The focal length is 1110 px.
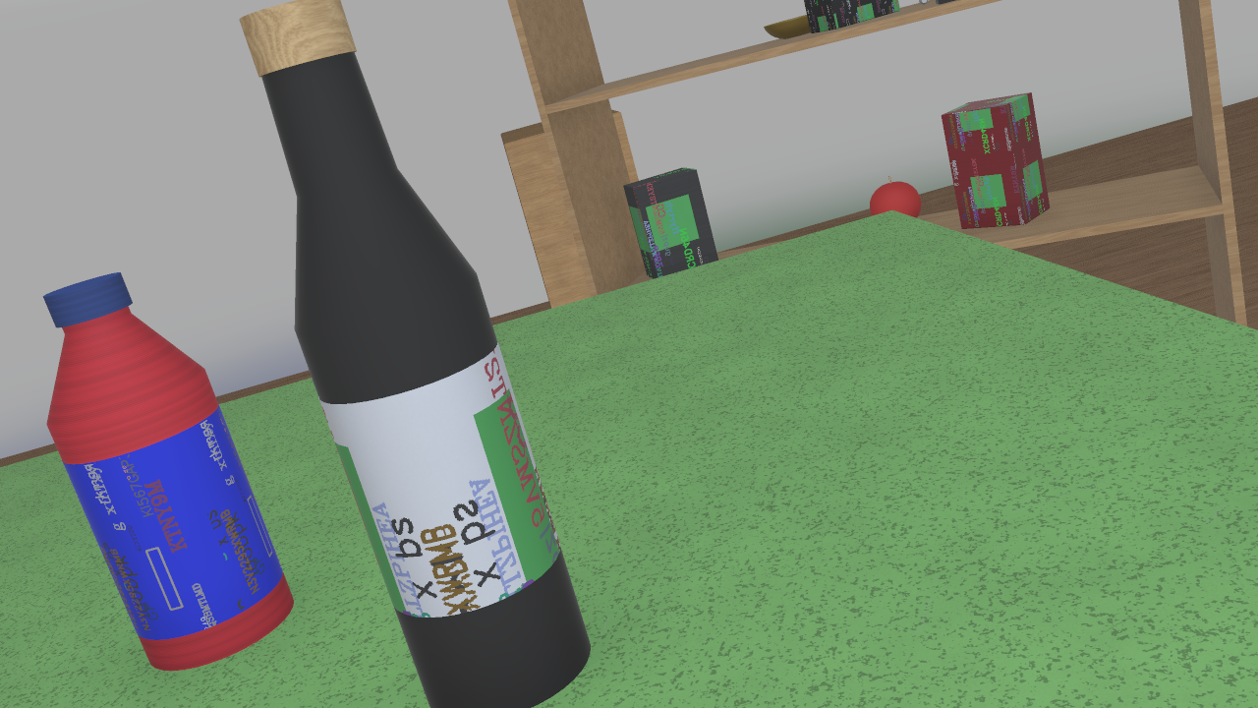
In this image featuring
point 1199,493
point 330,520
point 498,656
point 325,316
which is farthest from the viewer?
point 330,520

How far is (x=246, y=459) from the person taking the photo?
0.74 m

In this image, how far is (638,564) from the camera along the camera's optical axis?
444mm

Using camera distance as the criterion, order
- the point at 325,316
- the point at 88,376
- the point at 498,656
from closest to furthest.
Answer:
the point at 325,316
the point at 498,656
the point at 88,376

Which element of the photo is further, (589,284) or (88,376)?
(589,284)

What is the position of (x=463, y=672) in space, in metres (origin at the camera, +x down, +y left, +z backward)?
(0.103, 0.054, -0.361)

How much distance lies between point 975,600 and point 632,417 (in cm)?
28.3

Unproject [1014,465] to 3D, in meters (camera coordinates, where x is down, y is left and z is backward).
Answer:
(0.044, -0.153, -0.441)

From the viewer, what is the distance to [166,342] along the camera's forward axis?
46.0 centimetres

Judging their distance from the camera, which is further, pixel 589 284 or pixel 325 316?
pixel 589 284

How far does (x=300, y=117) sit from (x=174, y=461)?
0.18 metres

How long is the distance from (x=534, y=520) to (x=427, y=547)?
36mm

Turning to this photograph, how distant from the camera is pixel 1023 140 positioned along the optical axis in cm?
140.3

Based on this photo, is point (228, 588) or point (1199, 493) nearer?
point (1199, 493)

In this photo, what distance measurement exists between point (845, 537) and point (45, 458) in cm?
72.5

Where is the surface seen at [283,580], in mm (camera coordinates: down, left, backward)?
(100, 152, -490)

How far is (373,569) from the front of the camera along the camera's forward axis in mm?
508

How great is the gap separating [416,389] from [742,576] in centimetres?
15.0

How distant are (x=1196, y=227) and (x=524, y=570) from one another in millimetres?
3368

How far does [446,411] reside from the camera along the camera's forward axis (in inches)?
13.35

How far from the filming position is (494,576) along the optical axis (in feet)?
1.16

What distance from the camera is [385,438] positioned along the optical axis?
1.110 ft

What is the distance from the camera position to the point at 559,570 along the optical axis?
37.5 centimetres
